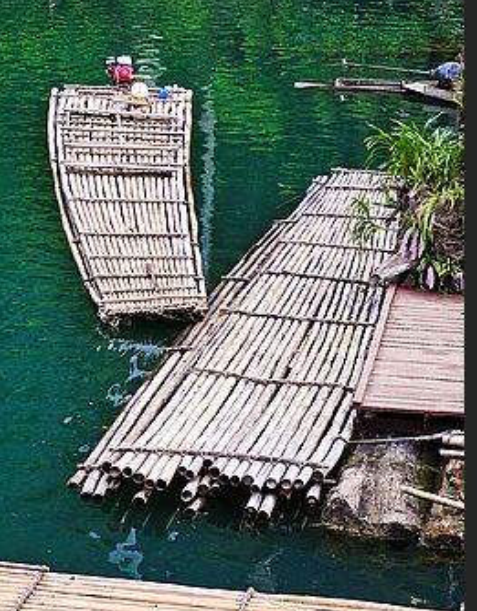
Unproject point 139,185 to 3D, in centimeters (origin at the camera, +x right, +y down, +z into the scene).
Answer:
(-143, -174, 2014)

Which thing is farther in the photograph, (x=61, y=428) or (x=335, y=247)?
(x=335, y=247)

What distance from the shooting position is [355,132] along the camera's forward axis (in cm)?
2554

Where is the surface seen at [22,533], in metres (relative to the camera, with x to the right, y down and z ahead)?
(-1.93, 2.04, 12.44)

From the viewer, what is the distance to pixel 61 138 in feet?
72.7

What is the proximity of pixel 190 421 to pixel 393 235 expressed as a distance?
6.14 metres

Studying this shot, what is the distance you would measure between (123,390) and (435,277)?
3.83m

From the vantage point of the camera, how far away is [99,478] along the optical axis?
12.8 m

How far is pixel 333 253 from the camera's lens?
59.6 ft

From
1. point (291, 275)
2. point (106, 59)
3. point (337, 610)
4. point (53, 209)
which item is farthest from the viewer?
point (106, 59)

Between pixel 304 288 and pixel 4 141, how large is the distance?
878 centimetres

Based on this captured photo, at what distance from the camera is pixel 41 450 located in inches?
548

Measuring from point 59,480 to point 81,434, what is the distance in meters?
1.03

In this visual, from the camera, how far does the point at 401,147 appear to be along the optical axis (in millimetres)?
17152

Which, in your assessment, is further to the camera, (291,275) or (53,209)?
(53,209)

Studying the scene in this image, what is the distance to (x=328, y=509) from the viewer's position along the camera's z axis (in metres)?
12.5

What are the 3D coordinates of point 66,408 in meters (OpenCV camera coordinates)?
(-1.84, 1.10, 14.84)

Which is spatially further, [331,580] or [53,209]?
[53,209]

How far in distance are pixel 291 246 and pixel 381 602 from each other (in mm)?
7840

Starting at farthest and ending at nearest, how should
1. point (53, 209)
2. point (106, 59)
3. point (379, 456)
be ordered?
point (106, 59) > point (53, 209) > point (379, 456)

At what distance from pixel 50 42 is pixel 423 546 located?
21132mm

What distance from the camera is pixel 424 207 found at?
1601cm

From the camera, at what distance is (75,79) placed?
27.8 meters
